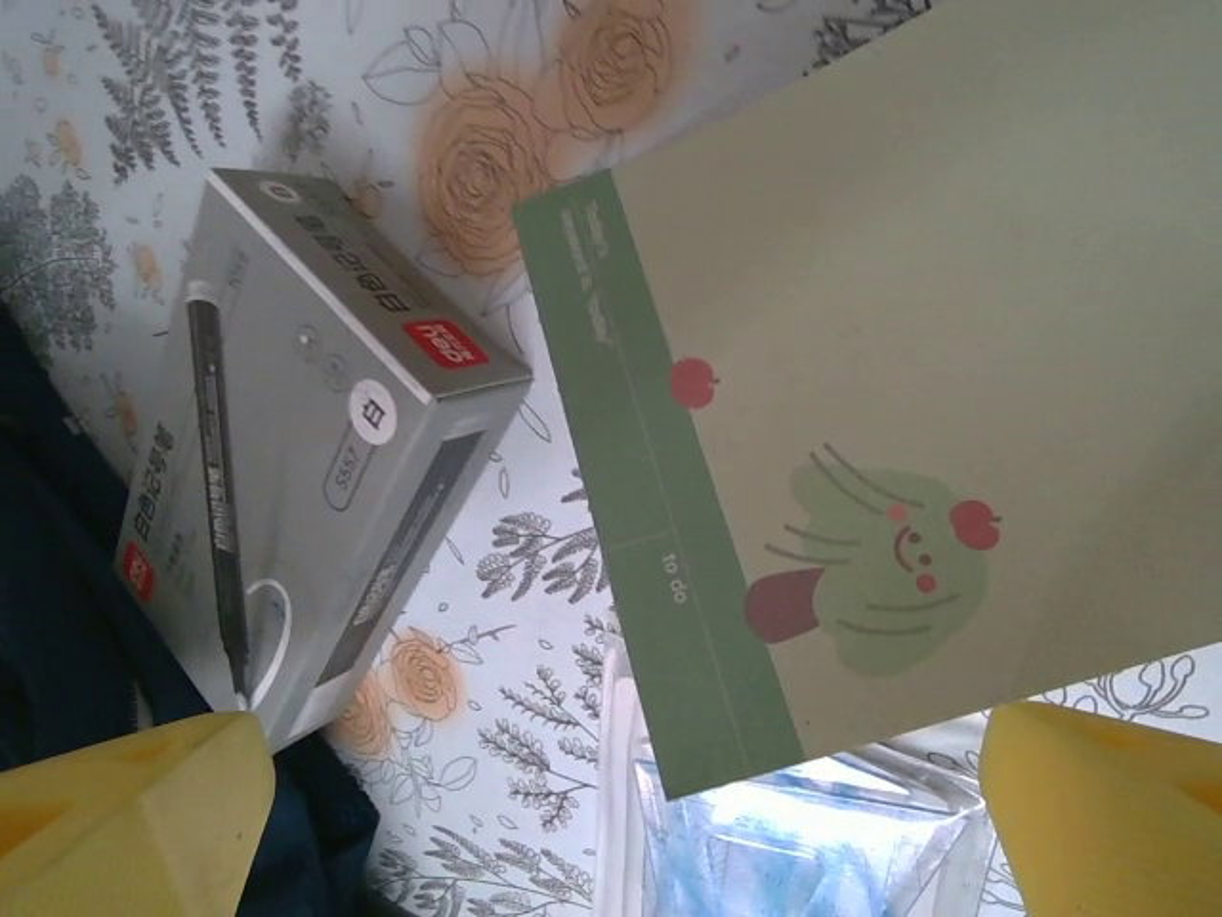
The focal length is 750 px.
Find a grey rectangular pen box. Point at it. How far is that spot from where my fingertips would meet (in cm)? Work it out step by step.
Where the fingertips would meet: at (626, 742), depth ≈ 9.3 cm
Grey rectangular pen box: at (327, 459), depth ≈ 17.1 cm
Ahead = object depth − fingertip depth = 17.1 − 9.3 = 7.8 cm
Right of the fingertips ≈ -6.8 cm
Down from the fingertips ≈ -3.5 cm
Total distance = √(ahead² + right² + down²) = √(7.8² + (-6.8)² + (-3.5)²) = 10.9 cm
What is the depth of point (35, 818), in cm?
7.0
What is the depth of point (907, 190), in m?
0.108
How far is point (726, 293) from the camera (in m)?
0.117
